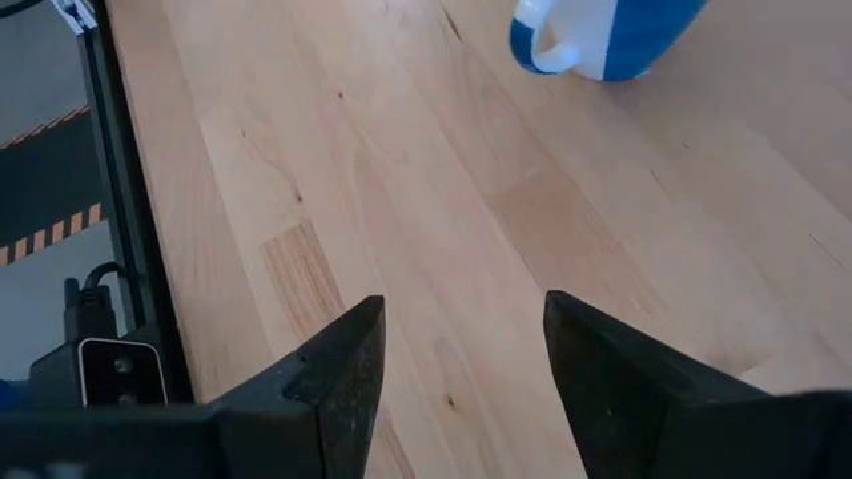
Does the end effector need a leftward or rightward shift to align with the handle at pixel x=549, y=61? right
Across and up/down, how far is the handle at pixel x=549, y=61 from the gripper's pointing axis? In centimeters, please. right 5.1, up 6.4
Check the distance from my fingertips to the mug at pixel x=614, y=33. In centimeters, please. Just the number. 16.9
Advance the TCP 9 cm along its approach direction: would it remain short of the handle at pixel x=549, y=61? Yep.
